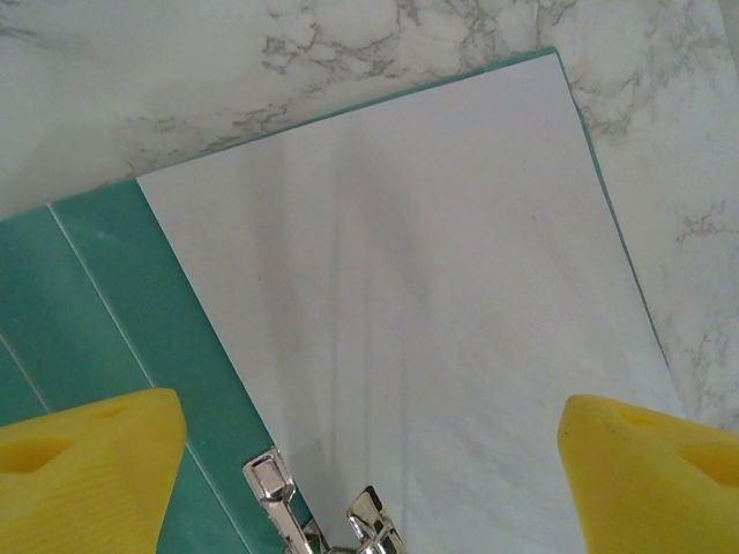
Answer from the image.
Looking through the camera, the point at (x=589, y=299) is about 221 millimetres away.
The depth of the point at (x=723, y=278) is 322 millimetres.
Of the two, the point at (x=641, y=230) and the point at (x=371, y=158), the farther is the point at (x=641, y=230).
